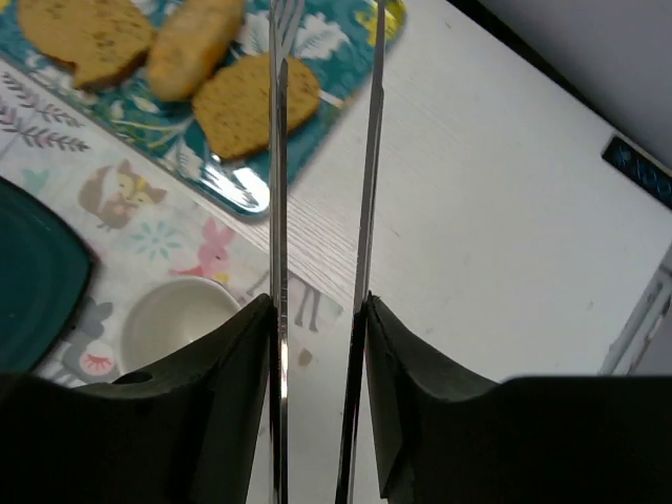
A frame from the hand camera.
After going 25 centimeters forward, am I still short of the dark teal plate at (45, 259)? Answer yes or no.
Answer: no
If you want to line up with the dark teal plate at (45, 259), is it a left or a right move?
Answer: left
